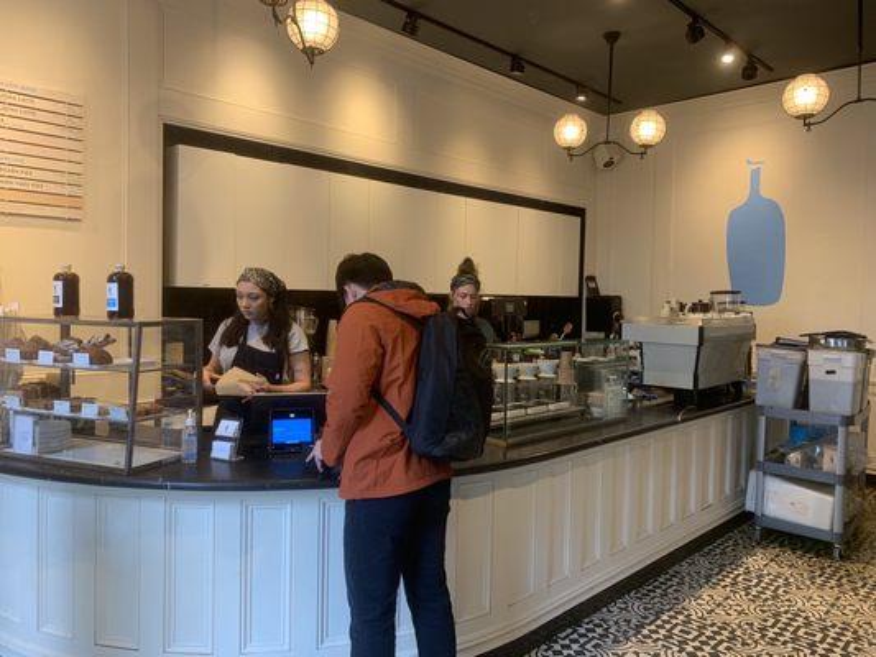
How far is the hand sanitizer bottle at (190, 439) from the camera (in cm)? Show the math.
Endpoints: (189, 408), (189, 463)
True size ≈ 18.8 cm
Apparent size = 463 - 408 = 55 px
Focal length ≈ 670 px
Depth = focal length * true size / apparent size = 670 * 18.8 / 55 = 229.0 cm
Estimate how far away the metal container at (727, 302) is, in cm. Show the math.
Endpoints: (709, 301), (742, 301)
True size ≈ 23.3 cm
Apparent size = 742 - 709 = 33 px
Depth = focal length * true size / apparent size = 670 * 23.3 / 33 = 473.1 cm
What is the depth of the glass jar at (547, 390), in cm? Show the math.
Endpoints: (546, 376), (552, 402)
True size ≈ 12.2 cm
Apparent size = sqrt((552 - 546)^2 + (402 - 376)^2) = 27 px
Depth = focal length * true size / apparent size = 670 * 12.2 / 27 = 302.7 cm
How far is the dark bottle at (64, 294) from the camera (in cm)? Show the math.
Endpoints: (66, 265), (66, 317)
True size ≈ 18.3 cm
Apparent size = 317 - 265 = 52 px
Depth = focal length * true size / apparent size = 670 * 18.3 / 52 = 235.8 cm
